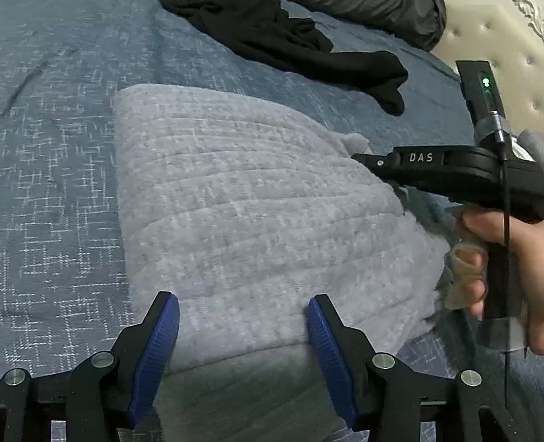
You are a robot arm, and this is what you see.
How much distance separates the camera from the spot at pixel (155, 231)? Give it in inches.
5.3 in
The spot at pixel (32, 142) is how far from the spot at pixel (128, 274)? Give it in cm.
15.4 cm
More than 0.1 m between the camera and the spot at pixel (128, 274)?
yes
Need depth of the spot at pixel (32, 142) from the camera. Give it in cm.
18.4 cm
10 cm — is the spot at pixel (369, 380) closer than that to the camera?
yes
